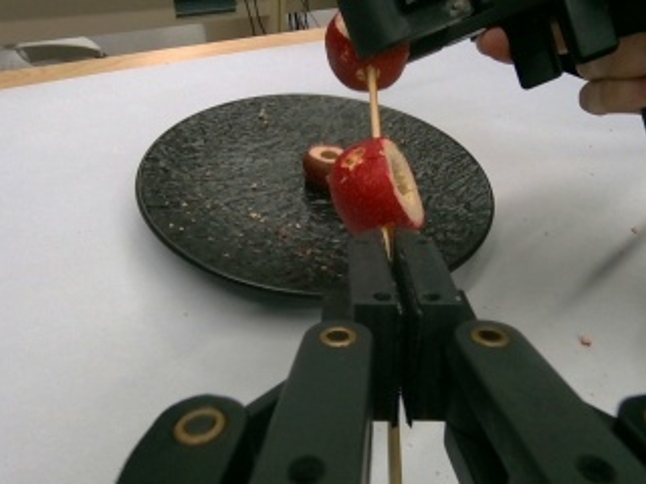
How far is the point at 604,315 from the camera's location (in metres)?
0.221

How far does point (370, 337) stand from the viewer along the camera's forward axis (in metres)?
0.071

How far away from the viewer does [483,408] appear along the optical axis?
5.9 centimetres

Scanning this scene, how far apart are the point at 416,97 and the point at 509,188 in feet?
0.509

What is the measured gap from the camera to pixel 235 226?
9.28 inches

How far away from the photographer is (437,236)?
0.774 feet

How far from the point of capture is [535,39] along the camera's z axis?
0.588 feet

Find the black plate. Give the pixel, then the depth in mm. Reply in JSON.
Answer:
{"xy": [219, 190], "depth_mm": 257}

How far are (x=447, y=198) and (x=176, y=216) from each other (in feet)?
0.512

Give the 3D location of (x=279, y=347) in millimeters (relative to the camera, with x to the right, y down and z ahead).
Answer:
(-19, 47, 195)

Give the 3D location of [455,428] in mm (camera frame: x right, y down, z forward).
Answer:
(23, 32, 73)

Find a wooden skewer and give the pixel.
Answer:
[376, 109]

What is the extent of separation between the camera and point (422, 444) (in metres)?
0.166

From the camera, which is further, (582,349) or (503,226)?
(503,226)

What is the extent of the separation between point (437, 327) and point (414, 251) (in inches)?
0.97

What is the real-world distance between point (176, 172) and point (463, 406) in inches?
8.88

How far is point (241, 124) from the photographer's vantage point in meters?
0.310

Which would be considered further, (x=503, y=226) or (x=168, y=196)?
(x=503, y=226)

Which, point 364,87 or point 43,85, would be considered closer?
point 364,87
